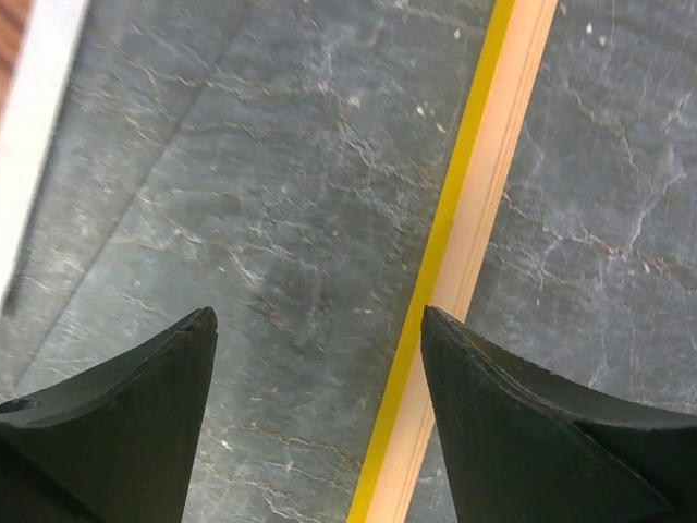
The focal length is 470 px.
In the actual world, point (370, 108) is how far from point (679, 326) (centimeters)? approximately 16.5cm
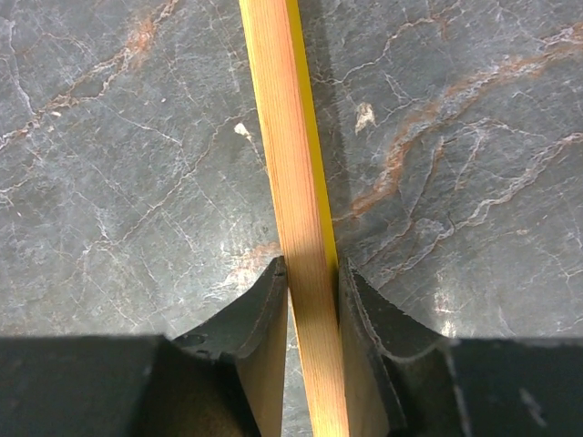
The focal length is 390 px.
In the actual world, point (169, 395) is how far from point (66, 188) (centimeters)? approximately 16.5cm
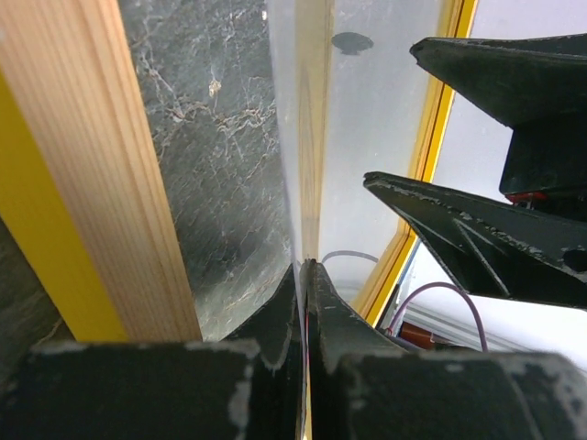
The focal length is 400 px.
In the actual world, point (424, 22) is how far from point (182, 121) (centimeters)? approximately 21.5cm
